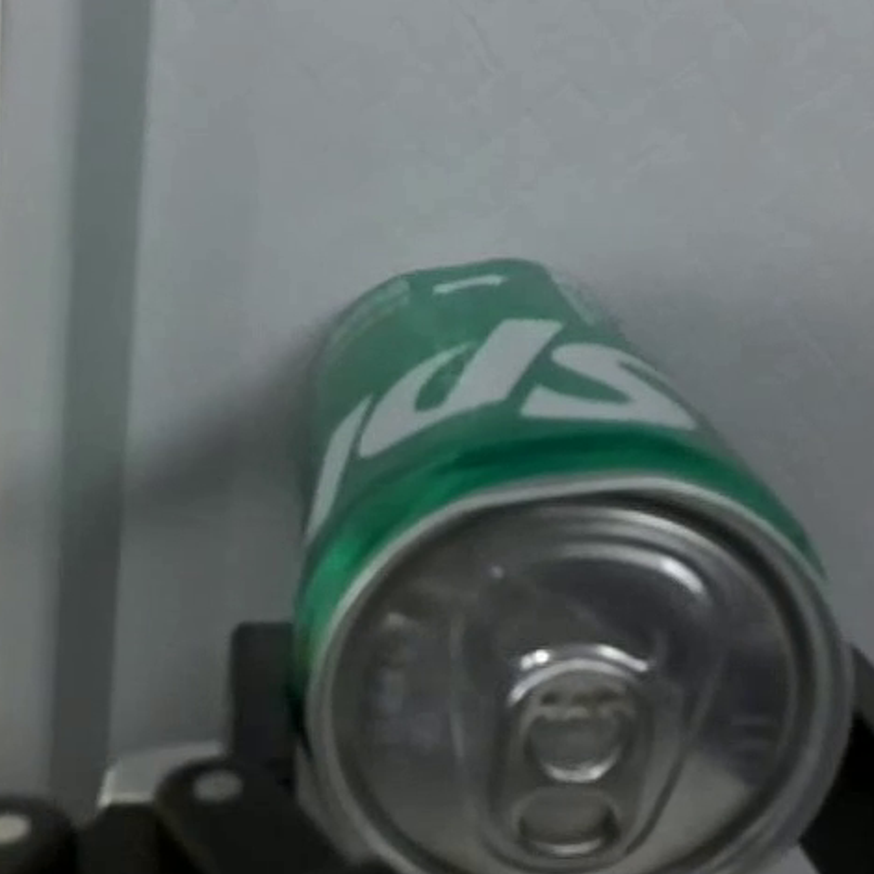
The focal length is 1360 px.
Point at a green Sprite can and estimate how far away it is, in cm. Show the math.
Position in the image: (578, 681)
Endpoints: (297, 616), (816, 572)
Size in the image = √((816 − 297)² + (616 − 572)²) = 521 px
Actual size ≈ 5.1 cm
Distance from the camera = focal length × actual size ÷ size in the image = 1360 × 5.1 ÷ 521 = 13.3 cm
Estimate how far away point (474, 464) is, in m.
0.136
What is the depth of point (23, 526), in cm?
24.5
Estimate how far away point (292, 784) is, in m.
0.132
